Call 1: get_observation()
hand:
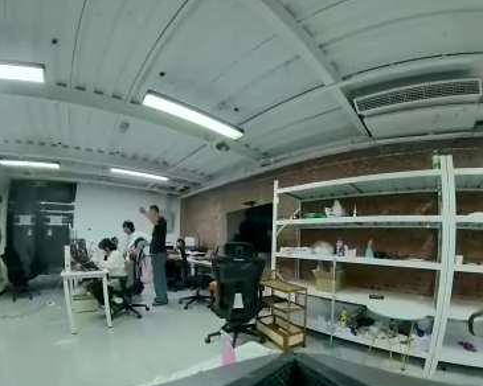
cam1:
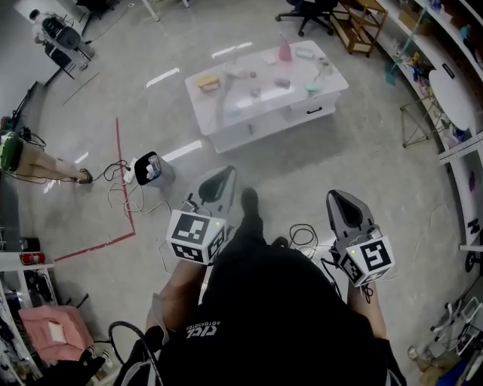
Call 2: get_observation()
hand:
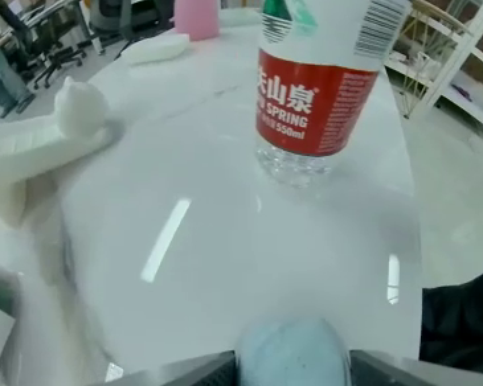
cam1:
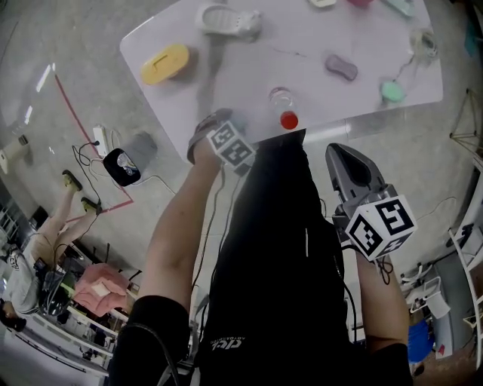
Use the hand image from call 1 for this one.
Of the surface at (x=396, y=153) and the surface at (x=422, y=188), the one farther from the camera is the surface at (x=396, y=153).
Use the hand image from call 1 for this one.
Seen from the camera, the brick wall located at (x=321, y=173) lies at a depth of 2.9 m.
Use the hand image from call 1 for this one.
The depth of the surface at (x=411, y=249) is 1.7 m.
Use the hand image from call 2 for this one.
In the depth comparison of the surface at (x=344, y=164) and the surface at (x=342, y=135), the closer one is the surface at (x=342, y=135).
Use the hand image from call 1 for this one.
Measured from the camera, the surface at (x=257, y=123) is 3.0 m away.
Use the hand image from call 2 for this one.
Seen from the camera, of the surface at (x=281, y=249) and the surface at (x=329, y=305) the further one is the surface at (x=281, y=249).
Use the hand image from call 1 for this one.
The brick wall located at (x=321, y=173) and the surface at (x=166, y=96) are 2.2 m apart.
